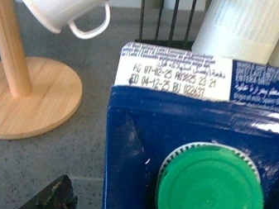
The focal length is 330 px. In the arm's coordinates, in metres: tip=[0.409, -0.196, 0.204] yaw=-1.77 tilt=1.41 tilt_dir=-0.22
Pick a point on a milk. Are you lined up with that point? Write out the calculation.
Milk: at (212, 197)
Spot straight below the gripper: (207, 180)
Gap right in the image: about -0.002 m
Gap up in the image: about -0.013 m
Image right, in the arm's axes = (cos(yaw), sin(yaw)) = (cos(-1.77), sin(-1.77)) = (-0.198, -0.980)
Image up, in the arm's axes = (-sin(yaw), cos(yaw)) = (0.980, -0.198)
Move = gap right * image right + gap up * image up = -0.002 * (-0.198, -0.980) + (-0.013) * (0.980, -0.198) = (-0.012, 0.005) m
Goal = tip + move = (0.409, -0.196) + (-0.012, 0.005) = (0.397, -0.191) m
Length of the move = sqrt((-0.012)^2 + 0.005^2) = 0.013 m
Lined up (within 0.02 m)? 0.013 < 0.02, so yes
